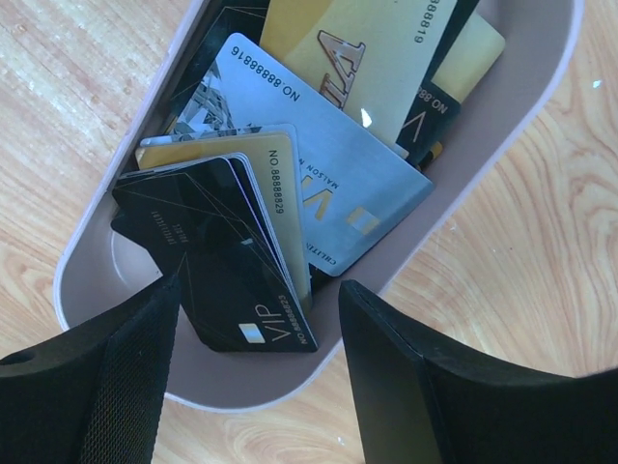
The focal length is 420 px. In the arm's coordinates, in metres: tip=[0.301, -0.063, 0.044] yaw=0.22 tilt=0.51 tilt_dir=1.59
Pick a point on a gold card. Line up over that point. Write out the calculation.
Gold card: pixel (356, 47)
Going straight down, the gripper lands at: (257, 282)
Error right in the picture ≈ 0.031 m
Error up in the picture ≈ 0.079 m
Picture right, in the arm's axes = (cos(yaw), sin(yaw)) = (cos(0.22), sin(0.22)) = (0.976, 0.218)
Picture up, in the arm's axes = (-sin(yaw), cos(yaw)) = (-0.218, 0.976)
Move = error right * picture right + error up * picture up = 0.031 * (0.976, 0.218) + 0.079 * (-0.218, 0.976) = (0.013, 0.084) m
New position = tip + move = (0.301, -0.063) + (0.013, 0.084) = (0.314, 0.021) m
Distance to move = sqrt(0.013^2 + 0.084^2) = 0.085 m
Lined up already (within 0.02 m)? 0.085 >= 0.02, so no
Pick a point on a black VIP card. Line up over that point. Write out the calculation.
Black VIP card: pixel (185, 217)
Going straight down, the gripper lands at: (257, 282)
Error right in the picture ≈ -0.025 m
Error up in the picture ≈ 0.023 m
Picture right, in the arm's axes = (cos(yaw), sin(yaw)) = (cos(0.22), sin(0.22)) = (0.976, 0.218)
Picture up, in the arm's axes = (-sin(yaw), cos(yaw)) = (-0.218, 0.976)
Move = error right * picture right + error up * picture up = -0.025 * (0.976, 0.218) + 0.023 * (-0.218, 0.976) = (-0.029, 0.017) m
New position = tip + move = (0.301, -0.063) + (-0.029, 0.017) = (0.272, -0.046) m
Distance to move = sqrt((-0.029)^2 + 0.017^2) = 0.034 m
Lined up already (within 0.02 m)? 0.034 >= 0.02, so no
